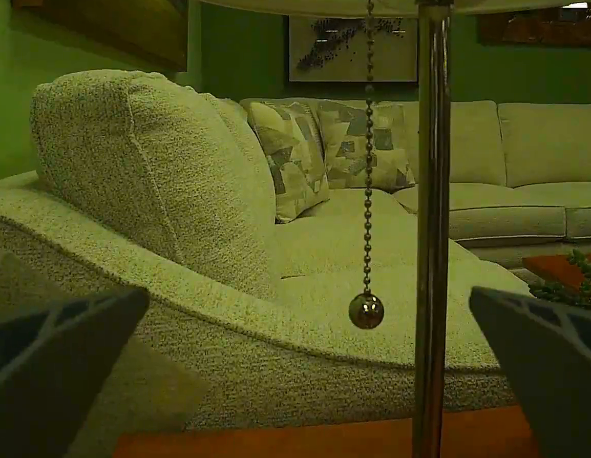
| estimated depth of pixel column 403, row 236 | 153 centimetres |
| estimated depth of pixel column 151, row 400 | 47 centimetres |
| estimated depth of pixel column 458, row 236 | 207 centimetres |
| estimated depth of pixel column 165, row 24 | 157 centimetres |
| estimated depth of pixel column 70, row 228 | 48 centimetres |
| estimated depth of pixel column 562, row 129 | 258 centimetres |
